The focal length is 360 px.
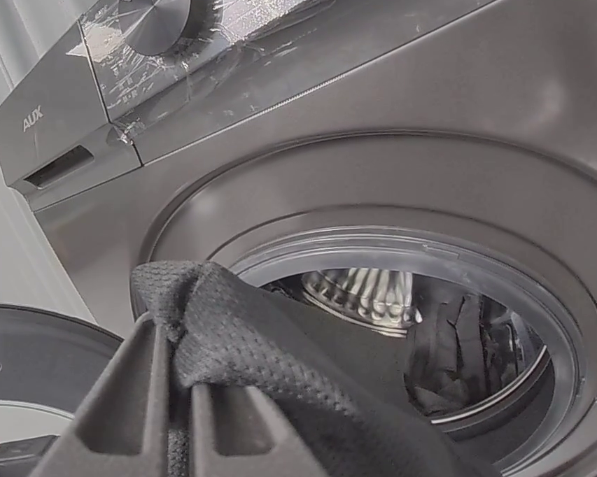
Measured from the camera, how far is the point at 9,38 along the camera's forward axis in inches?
29.84

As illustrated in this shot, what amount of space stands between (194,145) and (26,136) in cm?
18.8

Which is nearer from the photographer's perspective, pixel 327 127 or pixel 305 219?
pixel 327 127

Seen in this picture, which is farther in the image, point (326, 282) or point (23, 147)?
point (326, 282)

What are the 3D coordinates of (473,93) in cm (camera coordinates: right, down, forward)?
(8.5, -6.1, 16.2)

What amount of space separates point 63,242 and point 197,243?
0.177 m

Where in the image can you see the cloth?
(339,426)

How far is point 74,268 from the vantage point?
0.357 metres

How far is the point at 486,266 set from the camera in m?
0.216

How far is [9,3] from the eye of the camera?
2.303 ft

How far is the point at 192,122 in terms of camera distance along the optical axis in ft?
0.679

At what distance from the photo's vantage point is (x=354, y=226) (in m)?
0.234

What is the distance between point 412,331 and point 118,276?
470mm

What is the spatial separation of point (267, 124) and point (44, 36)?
0.975 metres

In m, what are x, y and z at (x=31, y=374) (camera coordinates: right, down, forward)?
(-0.214, 0.136, 0.264)

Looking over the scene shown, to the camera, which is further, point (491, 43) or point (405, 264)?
point (405, 264)

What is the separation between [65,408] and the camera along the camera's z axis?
0.287 metres

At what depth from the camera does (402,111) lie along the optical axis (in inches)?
6.90
